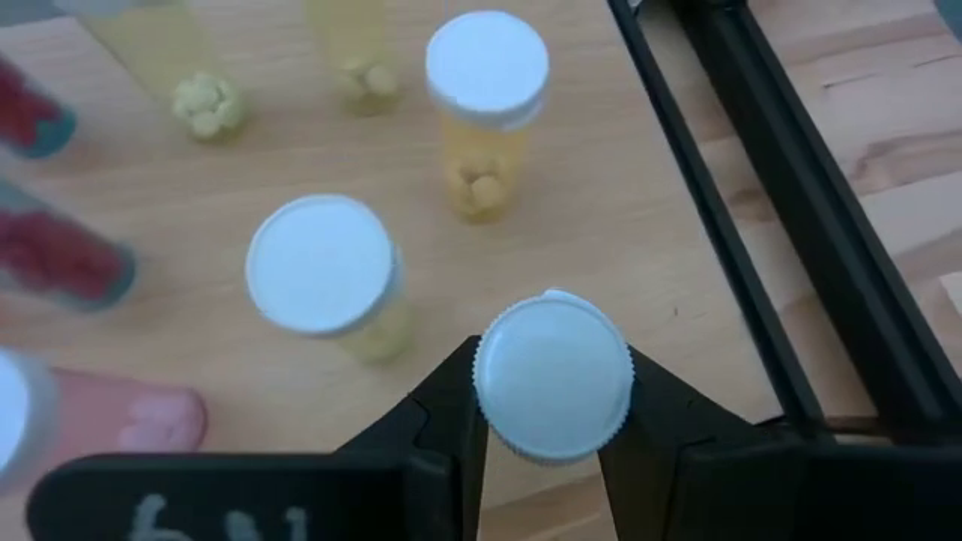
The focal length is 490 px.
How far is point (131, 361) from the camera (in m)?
0.141
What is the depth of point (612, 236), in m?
0.162
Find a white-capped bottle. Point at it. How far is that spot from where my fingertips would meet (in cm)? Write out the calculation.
Where the fingertips would meet: at (536, 357), depth ~ 10.9 cm
White-capped bottle: at (552, 377), depth ~ 8.2 cm
Forward = object depth - fingertip depth = 8.2 - 10.9 = -2.7 cm
Right of the fingertips ~ 0.0 cm
Down from the fingertips ~ -0.1 cm
Total distance = sqrt(forward**2 + right**2 + down**2) = sqrt((-2.7)**2 + 0.0**2 + (-0.1)**2) = 2.7 cm
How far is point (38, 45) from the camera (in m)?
0.171
